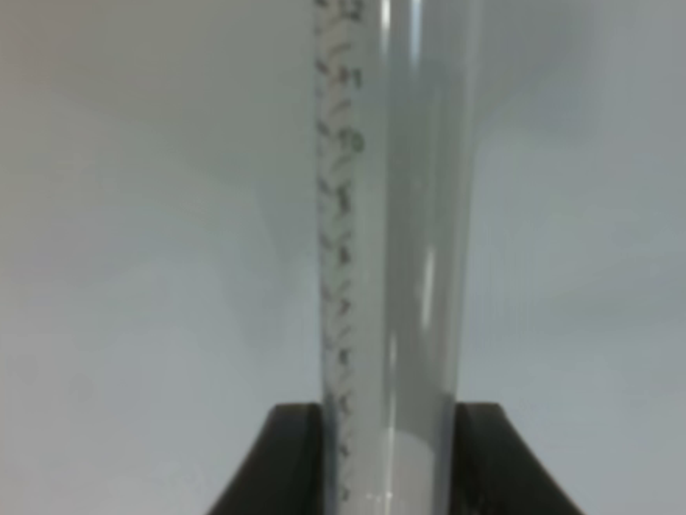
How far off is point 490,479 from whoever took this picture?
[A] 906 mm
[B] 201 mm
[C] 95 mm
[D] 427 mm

C

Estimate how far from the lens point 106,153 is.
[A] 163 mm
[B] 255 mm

A

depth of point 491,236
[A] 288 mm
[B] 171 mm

B

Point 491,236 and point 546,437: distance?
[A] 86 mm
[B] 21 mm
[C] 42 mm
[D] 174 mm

C

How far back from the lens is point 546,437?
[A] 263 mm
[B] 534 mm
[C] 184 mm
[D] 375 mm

C

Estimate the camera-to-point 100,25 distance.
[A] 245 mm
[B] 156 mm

B

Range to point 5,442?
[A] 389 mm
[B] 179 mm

B

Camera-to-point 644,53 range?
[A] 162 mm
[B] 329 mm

A

